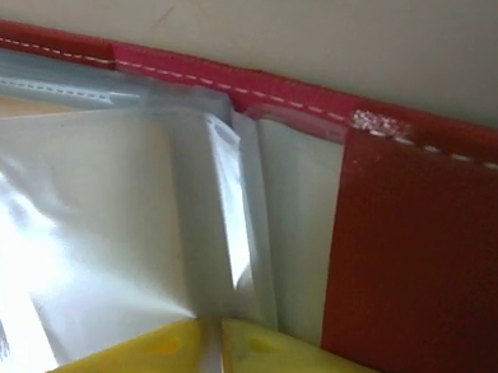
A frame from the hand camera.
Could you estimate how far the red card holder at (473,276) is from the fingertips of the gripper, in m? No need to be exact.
0.05

